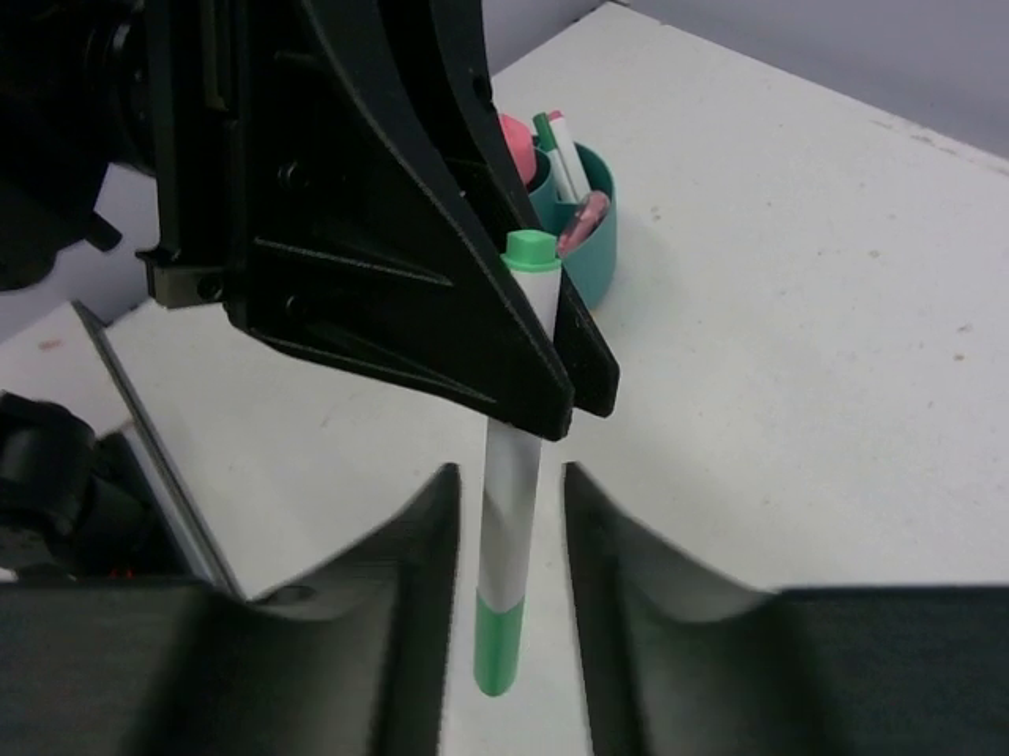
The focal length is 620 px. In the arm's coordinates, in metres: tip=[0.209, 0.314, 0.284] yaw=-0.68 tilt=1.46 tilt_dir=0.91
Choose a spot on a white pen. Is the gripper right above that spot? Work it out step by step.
White pen: at (508, 473)
Going straight down, the gripper lands at: (511, 462)
Offset right in the picture ≈ 0.001 m
Offset up in the picture ≈ -0.008 m
Picture right, in the arm's axes = (cos(yaw), sin(yaw)) = (cos(-0.68), sin(-0.68)) = (0.778, -0.629)
Picture up, in the arm's axes = (-sin(yaw), cos(yaw)) = (0.629, 0.778)
Move = offset right × picture right + offset up × picture up = 0.001 × (0.778, -0.629) + (-0.008) × (0.629, 0.778) = (-0.004, -0.007) m
Goal = tip + move = (0.209, 0.314) + (-0.004, -0.007) = (0.205, 0.307) m
Distance to move = √((-0.004)² + (-0.007)²) = 0.008 m
Lined up (within 0.02 m)? 0.008 < 0.02, so yes
